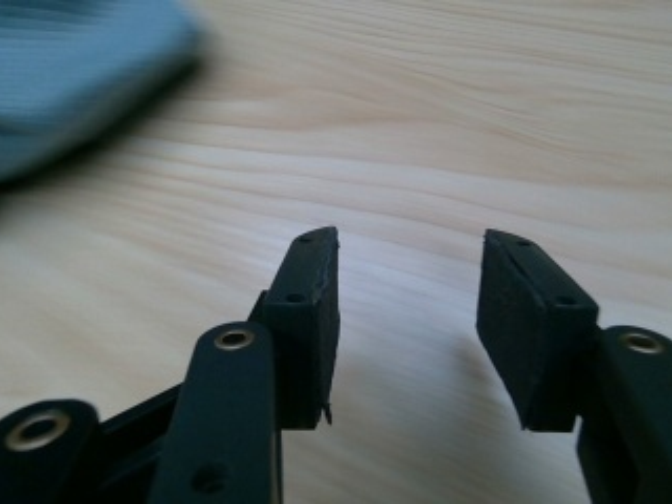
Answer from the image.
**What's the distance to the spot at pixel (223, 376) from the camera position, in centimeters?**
~6.2 centimeters

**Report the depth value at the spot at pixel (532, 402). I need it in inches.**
~2.9 inches

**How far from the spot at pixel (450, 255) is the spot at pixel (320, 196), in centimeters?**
~4.7 centimeters

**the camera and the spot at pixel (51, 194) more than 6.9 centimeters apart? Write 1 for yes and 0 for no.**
1

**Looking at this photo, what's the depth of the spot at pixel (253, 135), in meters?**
~0.170 meters

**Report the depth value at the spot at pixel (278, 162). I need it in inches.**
~6.3 inches

